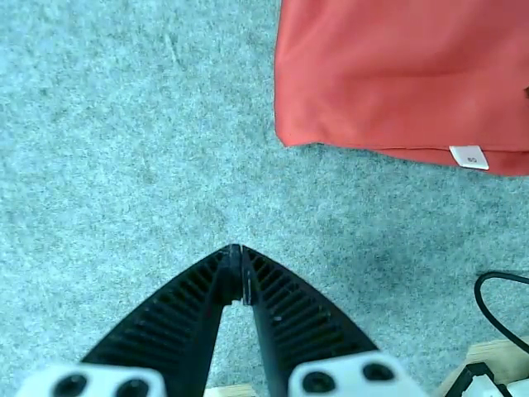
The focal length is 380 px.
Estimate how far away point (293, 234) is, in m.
0.243
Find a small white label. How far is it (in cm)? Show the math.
Pixel: (469, 156)
Opposite edges: (453, 157), (485, 157)
Apparent size = 485 - 453 = 32 px
Actual size ~ 1.8 cm
Depth = focal length * actual size / apparent size = 380 * 1.8 / 32 = 21.4 cm
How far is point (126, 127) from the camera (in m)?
0.219
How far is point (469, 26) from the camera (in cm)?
19.4
